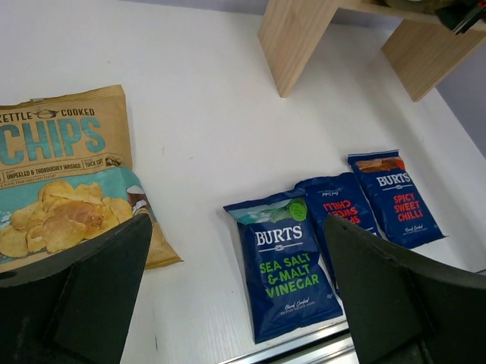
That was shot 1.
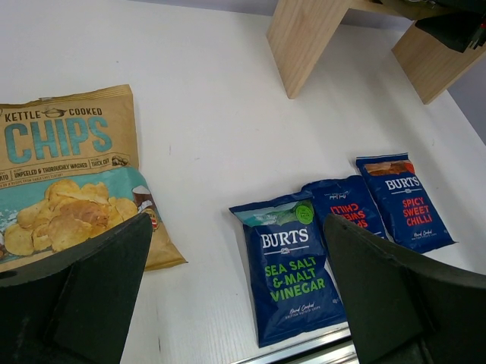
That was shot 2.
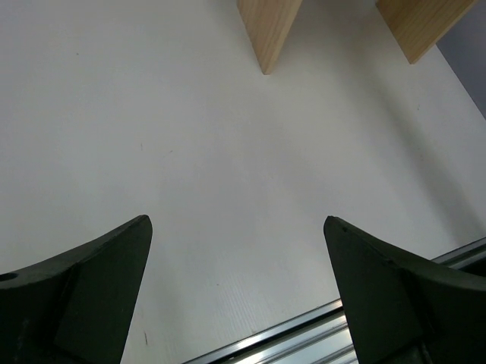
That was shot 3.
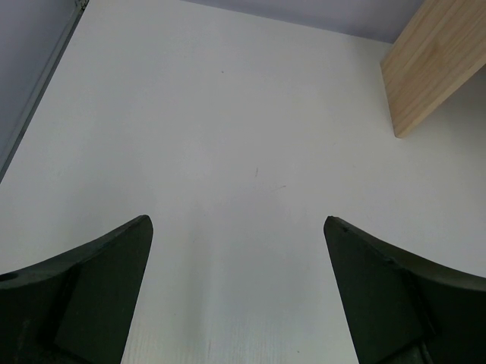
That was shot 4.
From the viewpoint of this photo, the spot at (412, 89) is 51.2 cm away.
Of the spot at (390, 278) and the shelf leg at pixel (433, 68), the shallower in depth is the spot at (390, 278).
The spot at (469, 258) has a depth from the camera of 44.7 cm.
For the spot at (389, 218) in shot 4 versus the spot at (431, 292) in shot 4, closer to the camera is the spot at (431, 292) in shot 4.
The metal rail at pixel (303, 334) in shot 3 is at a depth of 41.8 cm.
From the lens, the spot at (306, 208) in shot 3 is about 49.3 cm away.
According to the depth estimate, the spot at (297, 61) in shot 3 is 61.6 cm from the camera.
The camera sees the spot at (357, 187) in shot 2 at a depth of 52.0 cm.
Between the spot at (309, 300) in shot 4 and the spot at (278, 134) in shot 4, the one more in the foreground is the spot at (309, 300) in shot 4.
